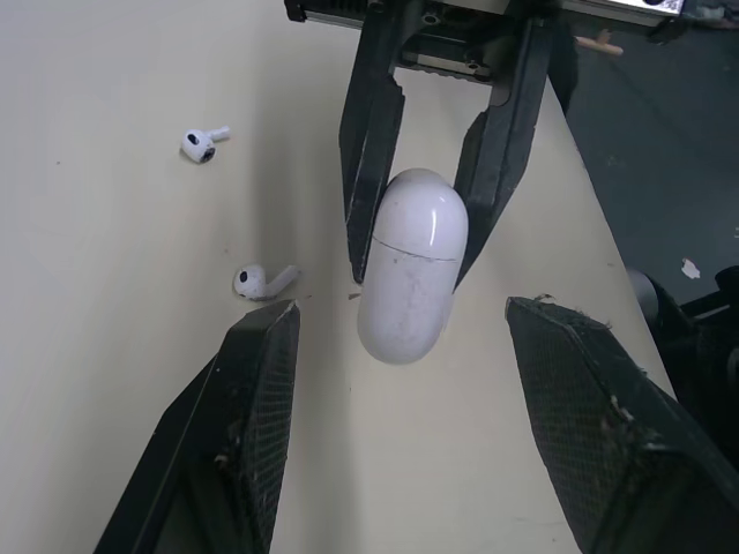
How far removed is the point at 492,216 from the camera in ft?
0.375

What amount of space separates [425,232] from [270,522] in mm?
57

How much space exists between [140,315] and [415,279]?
157mm

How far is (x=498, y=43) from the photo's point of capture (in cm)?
12.5

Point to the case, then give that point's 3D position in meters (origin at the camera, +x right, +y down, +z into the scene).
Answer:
[411,266], at (0.008, -0.002, 0.089)

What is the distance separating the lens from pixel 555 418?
78 millimetres

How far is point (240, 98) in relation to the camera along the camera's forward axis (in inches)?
11.22

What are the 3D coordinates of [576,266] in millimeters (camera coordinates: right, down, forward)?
(125, -6, 275)

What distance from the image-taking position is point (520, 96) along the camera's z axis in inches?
4.61

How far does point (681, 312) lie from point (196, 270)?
0.395m

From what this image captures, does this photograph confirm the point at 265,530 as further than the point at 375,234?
No

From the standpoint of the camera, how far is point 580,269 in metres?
0.274

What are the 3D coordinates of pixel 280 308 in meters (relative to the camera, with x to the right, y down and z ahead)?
(-0.019, 0.007, 0.095)

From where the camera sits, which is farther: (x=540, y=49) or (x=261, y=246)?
(x=261, y=246)

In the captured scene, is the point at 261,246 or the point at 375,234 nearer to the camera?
the point at 375,234

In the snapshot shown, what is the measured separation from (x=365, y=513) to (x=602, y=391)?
0.460ft

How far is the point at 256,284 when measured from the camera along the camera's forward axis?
0.214 metres

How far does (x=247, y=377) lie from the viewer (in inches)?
2.70
